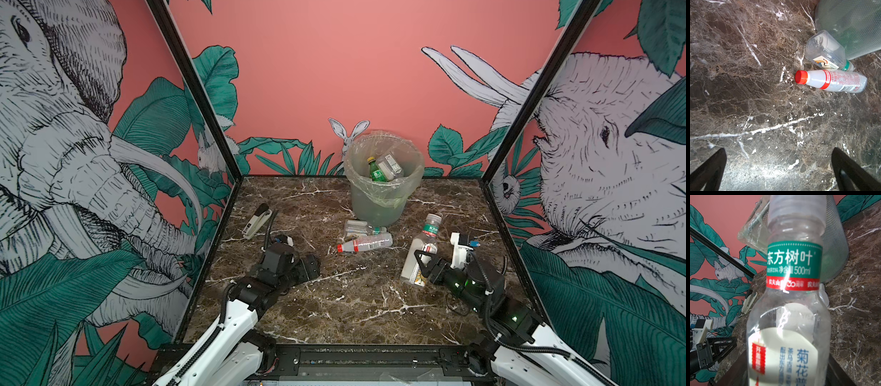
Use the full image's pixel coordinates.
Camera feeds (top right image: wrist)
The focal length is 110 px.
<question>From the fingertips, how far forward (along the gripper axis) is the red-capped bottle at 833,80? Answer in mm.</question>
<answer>176</answer>
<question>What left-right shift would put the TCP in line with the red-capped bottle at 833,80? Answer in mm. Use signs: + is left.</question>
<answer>-135</answer>
